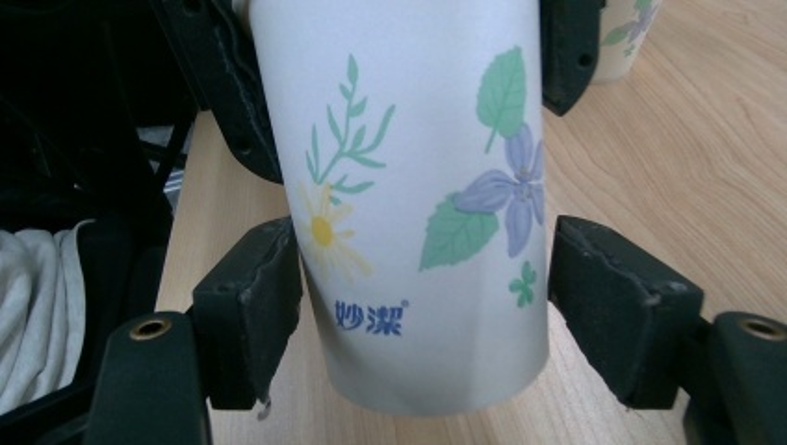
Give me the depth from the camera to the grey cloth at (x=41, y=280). Approx. 9.2 inches
